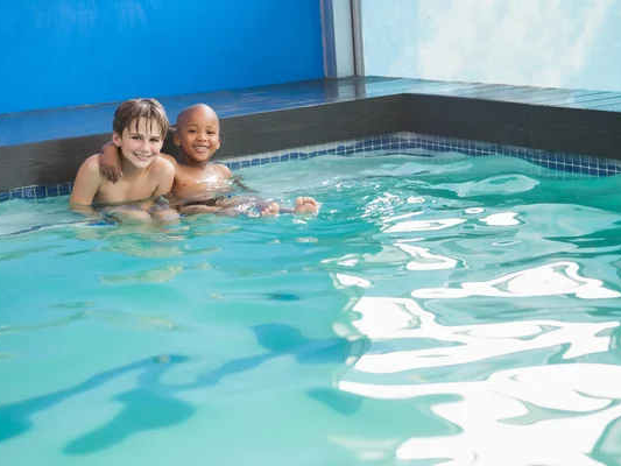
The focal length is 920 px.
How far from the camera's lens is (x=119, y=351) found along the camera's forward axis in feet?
9.13

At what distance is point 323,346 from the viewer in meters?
2.69

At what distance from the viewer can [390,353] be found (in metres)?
2.60

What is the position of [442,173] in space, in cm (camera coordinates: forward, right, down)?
(523, 75, -34)

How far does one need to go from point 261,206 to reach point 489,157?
1763 mm

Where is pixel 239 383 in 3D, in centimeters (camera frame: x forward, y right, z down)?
(248, -19, 41)

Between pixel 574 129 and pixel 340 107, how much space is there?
1724mm

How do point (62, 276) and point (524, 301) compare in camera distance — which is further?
point (62, 276)

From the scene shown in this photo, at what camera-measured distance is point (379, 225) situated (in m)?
4.11

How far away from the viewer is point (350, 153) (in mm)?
6241

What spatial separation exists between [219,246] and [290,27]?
4.57 meters

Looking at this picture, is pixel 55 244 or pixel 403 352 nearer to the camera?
pixel 403 352

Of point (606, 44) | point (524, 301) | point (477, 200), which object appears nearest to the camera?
point (524, 301)

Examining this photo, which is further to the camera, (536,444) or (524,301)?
(524,301)

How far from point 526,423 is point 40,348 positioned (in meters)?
1.52

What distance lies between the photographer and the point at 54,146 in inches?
209

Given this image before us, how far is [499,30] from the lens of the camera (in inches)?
265

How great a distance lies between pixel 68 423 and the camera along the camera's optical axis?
91.3 inches

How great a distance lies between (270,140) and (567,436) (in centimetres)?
413

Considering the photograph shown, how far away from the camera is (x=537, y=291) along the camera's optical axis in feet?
9.90

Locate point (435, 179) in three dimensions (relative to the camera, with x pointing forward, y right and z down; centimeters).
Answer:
(505, 68, -29)

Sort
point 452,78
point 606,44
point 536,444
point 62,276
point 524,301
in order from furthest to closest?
point 452,78 > point 606,44 > point 62,276 > point 524,301 > point 536,444

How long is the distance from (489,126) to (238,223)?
2.05 metres
